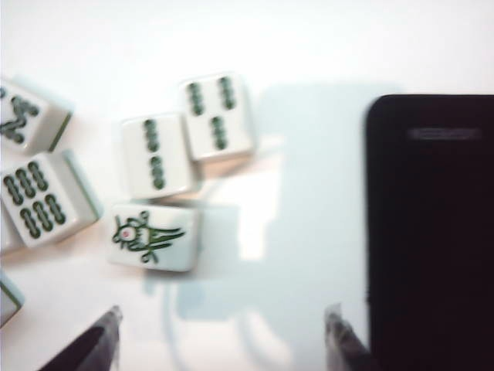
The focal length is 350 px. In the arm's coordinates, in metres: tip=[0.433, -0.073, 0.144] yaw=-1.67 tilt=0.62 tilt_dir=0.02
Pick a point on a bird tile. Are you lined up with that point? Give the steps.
Bird tile: pixel (151, 236)
Spot straight below the gripper: (251, 273)
Offset right in the image ≈ -0.050 m
Offset up in the image ≈ 0.019 m
Image right, in the arm's axes = (cos(yaw), sin(yaw)) = (cos(-1.67), sin(-1.67)) = (-0.099, -0.995)
Image up, in the arm's axes = (-sin(yaw), cos(yaw)) = (0.995, -0.099)
Move = offset right × image right + offset up × image up = -0.050 × (-0.099, -0.995) + 0.019 × (0.995, -0.099) = (0.024, 0.048) m
Target = tip + move = (0.433, -0.073) + (0.024, 0.048) = (0.457, -0.025) m
Distance to move = √(0.024² + 0.048²) = 0.054 m
Lined up (within 0.02 m)? 0.054 ≥ 0.02, so no
